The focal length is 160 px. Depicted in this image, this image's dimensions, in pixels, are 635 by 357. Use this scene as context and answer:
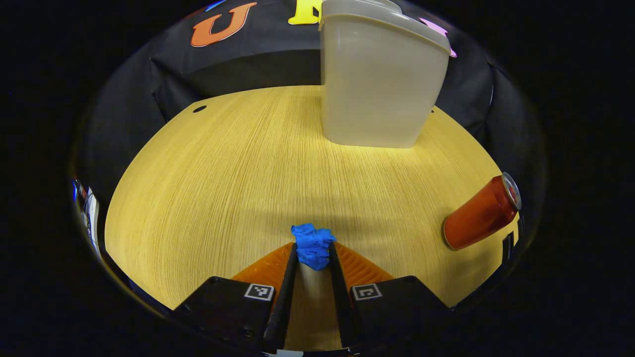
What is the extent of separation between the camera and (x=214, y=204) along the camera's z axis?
174 millimetres

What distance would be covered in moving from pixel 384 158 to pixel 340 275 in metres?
0.20

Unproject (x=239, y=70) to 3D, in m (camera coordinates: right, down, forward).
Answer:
(-0.252, -0.404, 0.343)

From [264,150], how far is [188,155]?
0.550 ft

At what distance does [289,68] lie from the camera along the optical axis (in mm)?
366

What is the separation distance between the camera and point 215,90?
386 millimetres

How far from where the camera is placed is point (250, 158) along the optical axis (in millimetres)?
224

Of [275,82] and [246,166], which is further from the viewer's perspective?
[275,82]

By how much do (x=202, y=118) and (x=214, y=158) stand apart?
0.754 ft

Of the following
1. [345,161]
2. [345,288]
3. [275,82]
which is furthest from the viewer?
[275,82]

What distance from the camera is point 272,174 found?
0.21 m

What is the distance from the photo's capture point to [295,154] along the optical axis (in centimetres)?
23.1

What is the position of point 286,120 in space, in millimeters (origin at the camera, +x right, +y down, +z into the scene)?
(-60, -134, 290)

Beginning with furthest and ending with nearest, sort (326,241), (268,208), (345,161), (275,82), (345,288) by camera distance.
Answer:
(275,82) > (345,161) > (268,208) > (326,241) > (345,288)

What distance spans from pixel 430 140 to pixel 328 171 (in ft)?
0.89

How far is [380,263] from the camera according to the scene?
13.3 cm

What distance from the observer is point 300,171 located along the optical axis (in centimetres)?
21.1

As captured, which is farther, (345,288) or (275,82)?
(275,82)

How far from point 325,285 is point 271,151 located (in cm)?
21.5

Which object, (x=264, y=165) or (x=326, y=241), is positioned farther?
(x=264, y=165)

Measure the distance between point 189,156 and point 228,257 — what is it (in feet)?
0.75

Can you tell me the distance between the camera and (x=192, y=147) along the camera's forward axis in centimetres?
24.3

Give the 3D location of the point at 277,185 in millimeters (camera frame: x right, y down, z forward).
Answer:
(-52, 8, 197)
